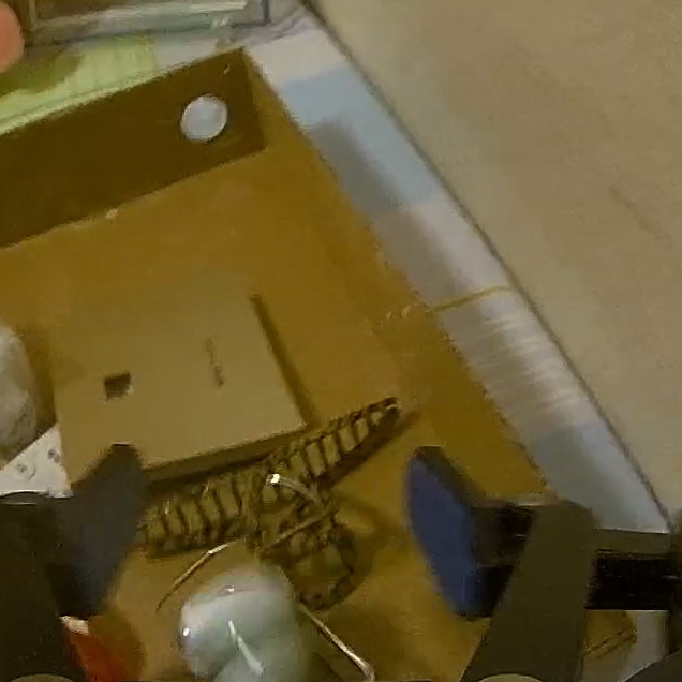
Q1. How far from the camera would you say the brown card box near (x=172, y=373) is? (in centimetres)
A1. 30.9

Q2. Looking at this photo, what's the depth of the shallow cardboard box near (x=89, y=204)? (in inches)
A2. 16.8

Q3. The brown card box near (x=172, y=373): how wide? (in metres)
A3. 0.088

